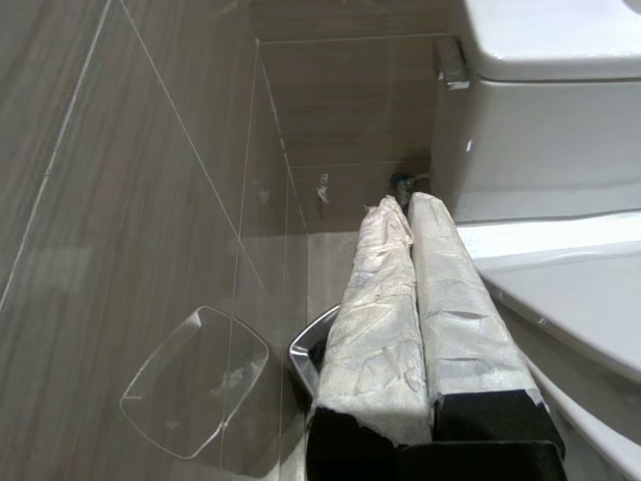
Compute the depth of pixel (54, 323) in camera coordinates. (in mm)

213

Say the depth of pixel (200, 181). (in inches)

16.6

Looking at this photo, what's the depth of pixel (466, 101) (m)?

0.502

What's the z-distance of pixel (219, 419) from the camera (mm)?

442

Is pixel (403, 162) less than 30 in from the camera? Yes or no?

no

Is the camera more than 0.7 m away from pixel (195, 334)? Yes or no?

no

